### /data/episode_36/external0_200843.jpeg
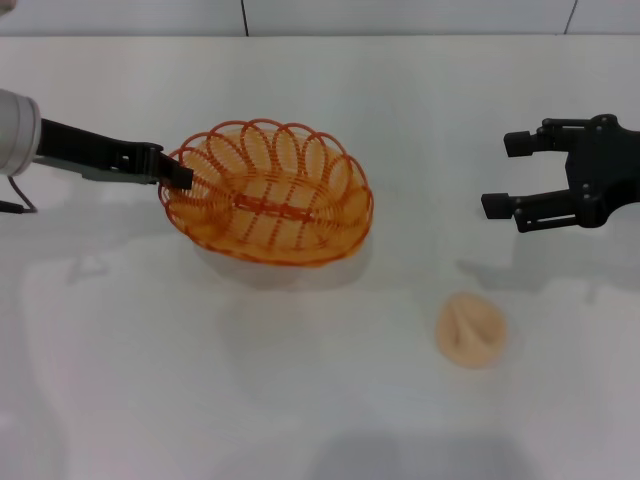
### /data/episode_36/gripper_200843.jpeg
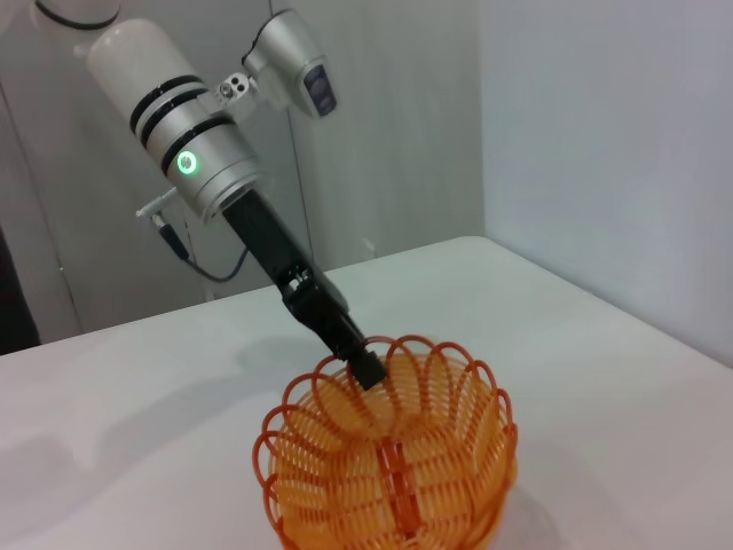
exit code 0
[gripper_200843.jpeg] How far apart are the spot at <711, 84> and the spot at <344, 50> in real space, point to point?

1.06 metres

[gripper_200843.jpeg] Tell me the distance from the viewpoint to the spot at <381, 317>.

0.73 metres

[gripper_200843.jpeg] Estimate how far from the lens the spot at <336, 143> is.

1.68 metres

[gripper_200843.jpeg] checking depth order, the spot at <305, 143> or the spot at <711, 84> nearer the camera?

the spot at <711, 84>

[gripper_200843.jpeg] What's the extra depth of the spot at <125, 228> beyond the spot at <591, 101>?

1.17 metres

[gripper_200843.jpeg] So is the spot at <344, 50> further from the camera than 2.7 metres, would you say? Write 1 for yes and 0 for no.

0

